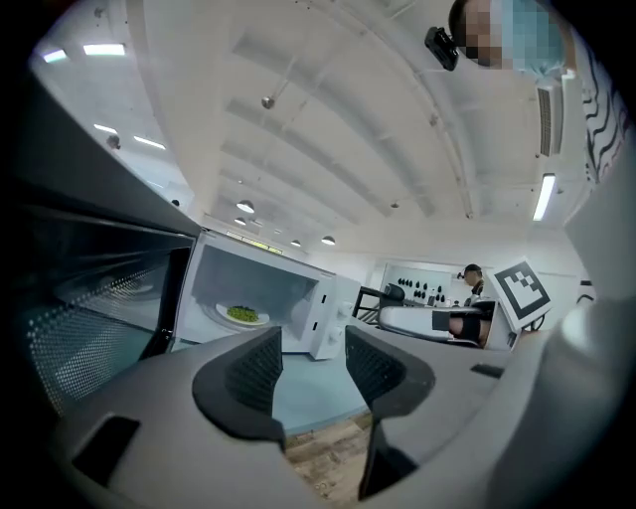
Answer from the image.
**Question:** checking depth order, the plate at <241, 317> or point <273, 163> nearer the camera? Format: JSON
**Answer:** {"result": "plate at <241, 317>"}

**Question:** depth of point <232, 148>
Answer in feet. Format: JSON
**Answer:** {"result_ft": 10.5}

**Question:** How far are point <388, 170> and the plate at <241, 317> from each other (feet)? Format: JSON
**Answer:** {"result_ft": 12.9}

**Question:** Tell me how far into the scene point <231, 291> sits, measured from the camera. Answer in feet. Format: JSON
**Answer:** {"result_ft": 1.7}

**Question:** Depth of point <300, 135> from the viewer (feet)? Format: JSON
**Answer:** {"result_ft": 9.0}

